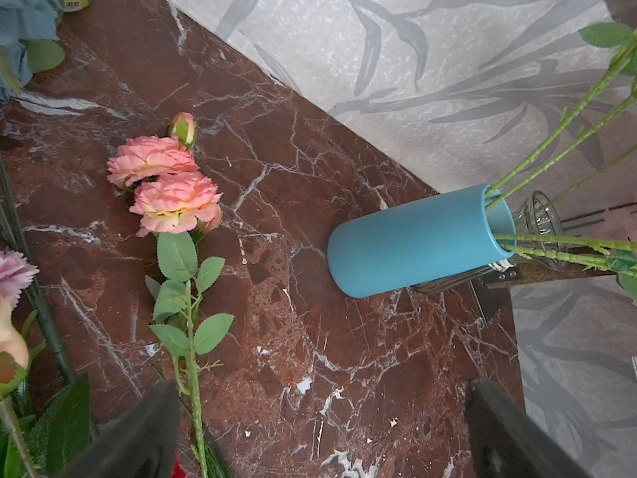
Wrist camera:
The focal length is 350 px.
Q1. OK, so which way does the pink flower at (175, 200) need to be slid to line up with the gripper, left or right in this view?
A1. Right.

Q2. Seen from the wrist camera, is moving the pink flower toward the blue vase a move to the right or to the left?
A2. Right.

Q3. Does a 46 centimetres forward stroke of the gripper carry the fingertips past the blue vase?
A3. Yes.

